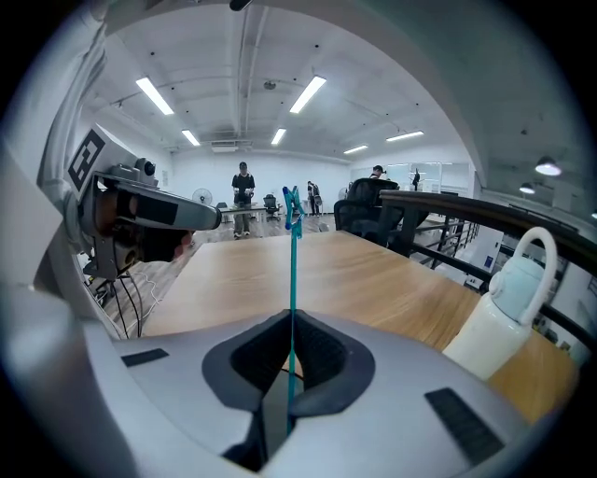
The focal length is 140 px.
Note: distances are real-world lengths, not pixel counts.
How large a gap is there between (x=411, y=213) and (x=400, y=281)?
0.39 meters

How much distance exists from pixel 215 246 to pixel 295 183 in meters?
5.13

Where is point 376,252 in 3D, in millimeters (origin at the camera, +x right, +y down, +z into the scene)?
(321, 40, 525)

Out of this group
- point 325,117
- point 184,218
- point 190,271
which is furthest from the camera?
point 325,117

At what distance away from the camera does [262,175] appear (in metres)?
4.86

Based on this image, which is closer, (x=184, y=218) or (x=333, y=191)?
(x=184, y=218)

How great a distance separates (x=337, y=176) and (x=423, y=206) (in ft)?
18.52

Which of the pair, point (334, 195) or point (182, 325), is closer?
point (182, 325)

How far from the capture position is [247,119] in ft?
10.19

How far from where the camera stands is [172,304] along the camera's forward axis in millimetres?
241

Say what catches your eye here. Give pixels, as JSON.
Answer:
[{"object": "rod", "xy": [291, 281]}]

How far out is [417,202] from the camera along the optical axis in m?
0.48

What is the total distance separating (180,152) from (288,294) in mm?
6307

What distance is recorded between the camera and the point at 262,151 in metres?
4.58

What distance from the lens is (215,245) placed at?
623 millimetres

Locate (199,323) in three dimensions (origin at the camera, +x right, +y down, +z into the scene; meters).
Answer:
(-0.183, 0.151, 0.210)

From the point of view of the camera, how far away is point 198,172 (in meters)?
4.13

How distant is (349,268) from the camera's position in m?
0.41
